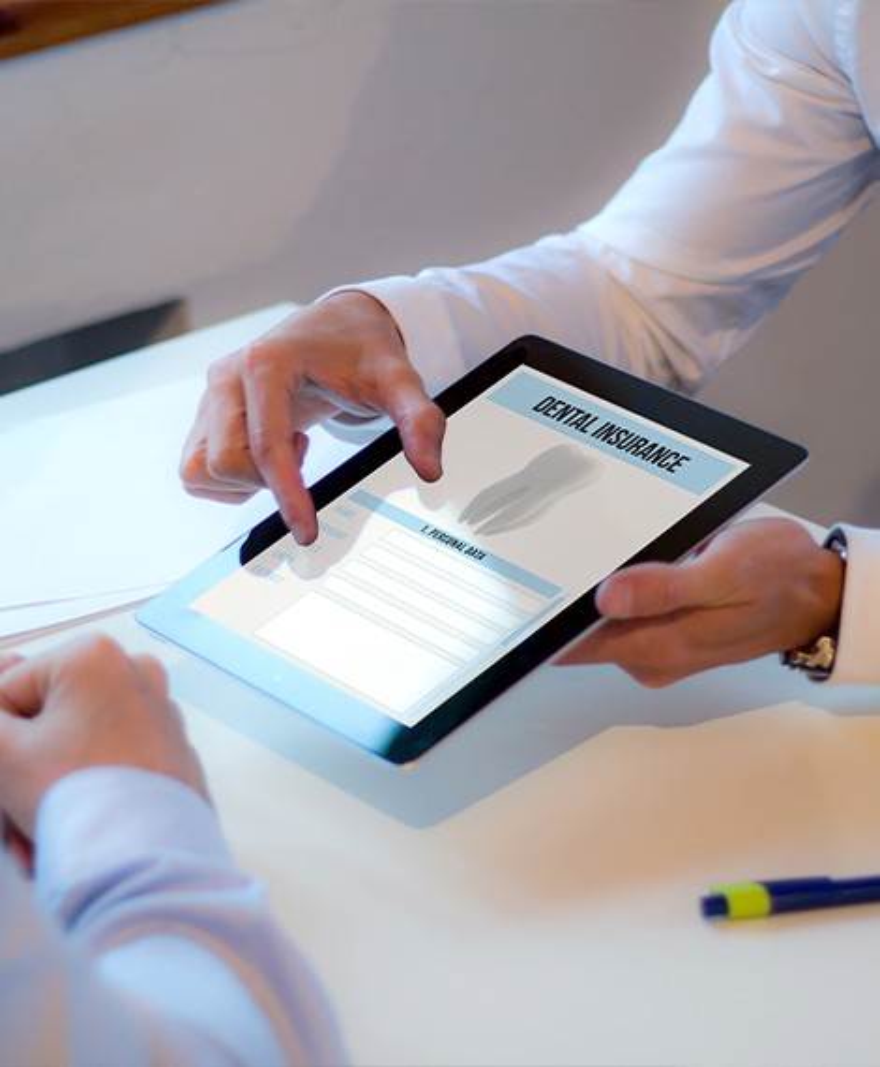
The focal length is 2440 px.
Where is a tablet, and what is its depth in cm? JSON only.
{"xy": [469, 545], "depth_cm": 105.9}
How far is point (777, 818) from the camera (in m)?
1.03
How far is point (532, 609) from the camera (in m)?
1.03
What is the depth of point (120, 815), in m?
0.88
